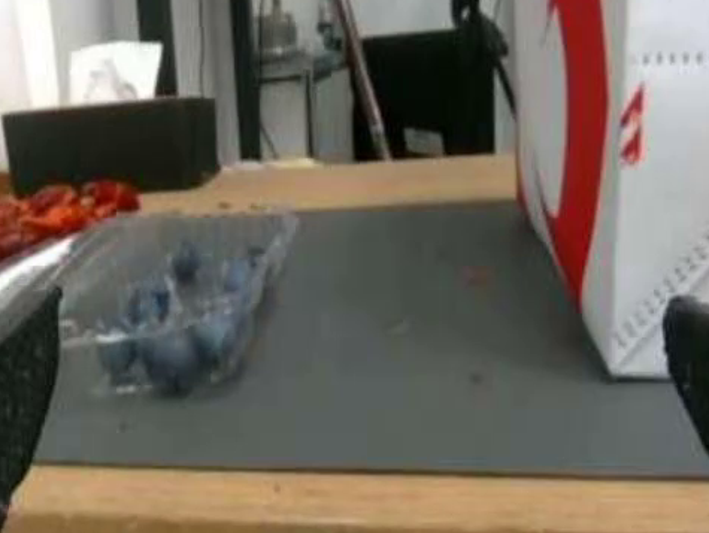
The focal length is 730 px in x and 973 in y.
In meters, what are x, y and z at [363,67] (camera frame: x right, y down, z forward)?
(0.026, -0.529, 2.621)

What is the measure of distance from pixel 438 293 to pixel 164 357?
0.572ft

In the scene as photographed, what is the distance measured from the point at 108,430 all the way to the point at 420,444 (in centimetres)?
12.8

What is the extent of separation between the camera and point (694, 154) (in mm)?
285

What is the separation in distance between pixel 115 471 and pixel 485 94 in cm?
236.5

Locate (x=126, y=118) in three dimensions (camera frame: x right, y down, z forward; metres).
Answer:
(-0.256, -0.123, 0.796)

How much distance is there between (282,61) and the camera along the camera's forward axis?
75.44 inches

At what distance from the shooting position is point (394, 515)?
236mm

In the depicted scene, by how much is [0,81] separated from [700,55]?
0.851 m

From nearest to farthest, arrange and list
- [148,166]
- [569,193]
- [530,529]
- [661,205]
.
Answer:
1. [530,529]
2. [661,205]
3. [569,193]
4. [148,166]

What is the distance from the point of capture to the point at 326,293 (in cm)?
44.1

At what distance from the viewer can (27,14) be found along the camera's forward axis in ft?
2.906

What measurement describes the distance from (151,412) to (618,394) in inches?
7.62

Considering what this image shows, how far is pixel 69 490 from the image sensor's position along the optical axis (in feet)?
0.850

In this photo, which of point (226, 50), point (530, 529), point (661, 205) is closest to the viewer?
point (530, 529)

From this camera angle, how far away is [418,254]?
503mm

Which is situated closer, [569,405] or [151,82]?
[569,405]

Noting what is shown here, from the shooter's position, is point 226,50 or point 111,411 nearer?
point 111,411

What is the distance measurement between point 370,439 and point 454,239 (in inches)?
10.91

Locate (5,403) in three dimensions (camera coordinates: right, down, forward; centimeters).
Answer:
(-4.7, 1.4, 9.3)

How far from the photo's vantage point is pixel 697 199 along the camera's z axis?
0.288 meters

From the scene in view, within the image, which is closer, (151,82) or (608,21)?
(608,21)

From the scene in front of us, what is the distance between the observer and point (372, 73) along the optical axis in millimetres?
2858
